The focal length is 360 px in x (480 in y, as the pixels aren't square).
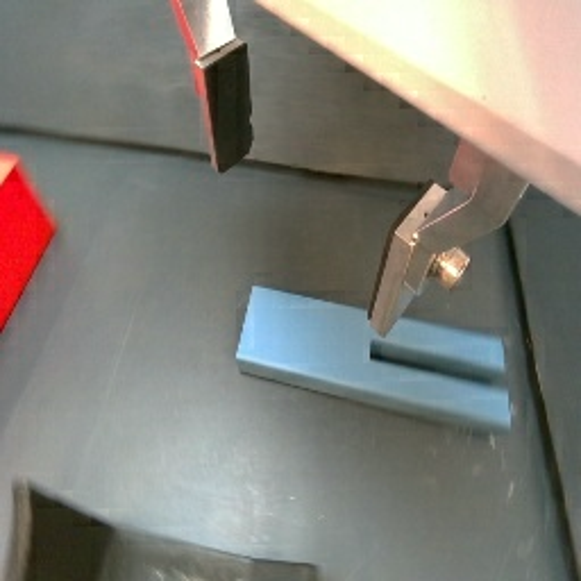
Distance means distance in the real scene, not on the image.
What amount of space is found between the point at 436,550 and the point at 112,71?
336 millimetres

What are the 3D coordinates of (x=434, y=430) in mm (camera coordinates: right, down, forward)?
(85, 59, 199)

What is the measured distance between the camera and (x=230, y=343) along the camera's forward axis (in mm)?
224

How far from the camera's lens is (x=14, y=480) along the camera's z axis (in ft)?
0.626

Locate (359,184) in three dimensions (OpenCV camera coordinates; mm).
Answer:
(60, -63, 280)

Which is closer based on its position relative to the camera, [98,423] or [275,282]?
[98,423]

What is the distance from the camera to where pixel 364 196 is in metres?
0.276

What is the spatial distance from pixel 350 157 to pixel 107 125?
0.204 metres

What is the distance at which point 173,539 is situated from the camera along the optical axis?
177 millimetres

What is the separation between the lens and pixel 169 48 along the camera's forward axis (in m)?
0.276

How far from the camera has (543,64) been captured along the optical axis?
5.7cm

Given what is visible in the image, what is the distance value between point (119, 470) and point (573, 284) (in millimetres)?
270

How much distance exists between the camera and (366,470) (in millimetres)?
190

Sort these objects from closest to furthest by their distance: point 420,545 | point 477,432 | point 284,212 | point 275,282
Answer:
point 420,545 < point 477,432 < point 275,282 < point 284,212

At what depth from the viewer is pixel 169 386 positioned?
0.212 m

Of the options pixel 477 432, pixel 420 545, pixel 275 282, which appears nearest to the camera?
pixel 420 545

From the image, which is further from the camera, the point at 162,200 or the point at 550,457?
the point at 162,200

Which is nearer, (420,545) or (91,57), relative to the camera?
(420,545)

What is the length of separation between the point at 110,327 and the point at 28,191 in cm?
9.3

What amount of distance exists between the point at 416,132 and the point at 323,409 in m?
0.168

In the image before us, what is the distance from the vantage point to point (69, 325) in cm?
23.1

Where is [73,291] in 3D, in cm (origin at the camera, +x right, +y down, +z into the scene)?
(-14.5, 0.1, 24.3)

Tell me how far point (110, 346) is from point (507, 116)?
0.227 metres
